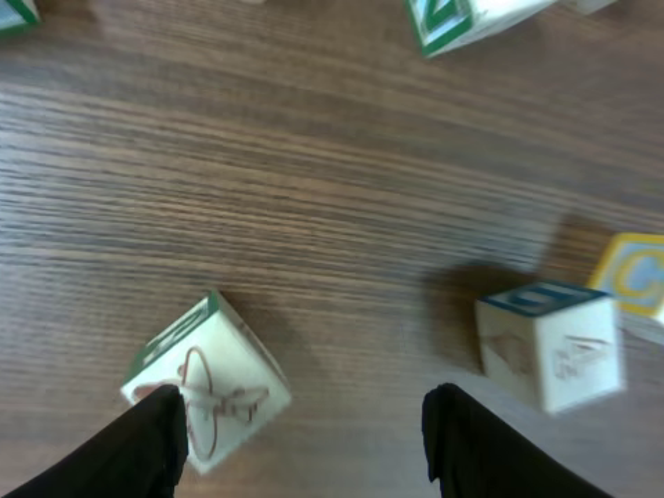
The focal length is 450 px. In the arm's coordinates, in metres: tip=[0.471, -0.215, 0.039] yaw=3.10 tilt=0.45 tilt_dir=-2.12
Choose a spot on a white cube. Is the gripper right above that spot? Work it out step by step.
White cube: pixel (549, 332)
Spot straight below the gripper: (290, 377)
Offset right in the image ≈ 0.076 m
Offset up in the image ≈ 0.008 m
Image right, in the arm's axes = (cos(yaw), sin(yaw)) = (cos(3.10), sin(3.10)) = (-0.999, 0.042)
Image up, in the arm's axes = (-sin(yaw), cos(yaw)) = (-0.042, -0.999)
Move = offset right × image right + offset up × image up = 0.076 × (-0.999, 0.042) + 0.008 × (-0.042, -0.999) = (-0.076, -0.005) m
New position = tip + move = (0.471, -0.215) + (-0.076, -0.005) = (0.395, -0.220) m
Length of the move = √((-0.076)² + (-0.005)²) = 0.076 m
Lined up (within 0.02 m)? 0.076 ≥ 0.02, so no
